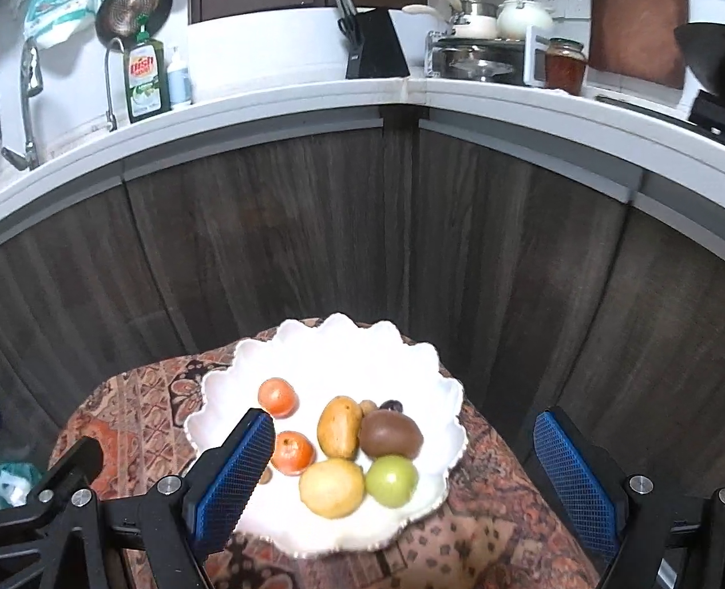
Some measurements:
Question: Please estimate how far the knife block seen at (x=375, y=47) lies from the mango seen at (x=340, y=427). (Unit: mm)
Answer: The 3D distance between the knife block seen at (x=375, y=47) and the mango seen at (x=340, y=427) comes to 942mm.

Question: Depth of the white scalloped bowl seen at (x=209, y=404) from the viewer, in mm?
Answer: The white scalloped bowl seen at (x=209, y=404) appears at a camera distance of 352mm.

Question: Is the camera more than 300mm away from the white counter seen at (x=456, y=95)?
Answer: yes

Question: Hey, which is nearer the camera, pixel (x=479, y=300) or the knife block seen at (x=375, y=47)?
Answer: Between pixel (x=479, y=300) and the knife block seen at (x=375, y=47), the one that comes first in depth is pixel (x=479, y=300).

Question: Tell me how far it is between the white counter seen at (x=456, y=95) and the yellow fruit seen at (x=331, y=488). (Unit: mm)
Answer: Taking depth into account, the white counter seen at (x=456, y=95) and the yellow fruit seen at (x=331, y=488) are 440mm apart.

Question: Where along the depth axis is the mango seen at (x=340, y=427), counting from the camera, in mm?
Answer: The mango seen at (x=340, y=427) appears at a camera distance of 334mm.

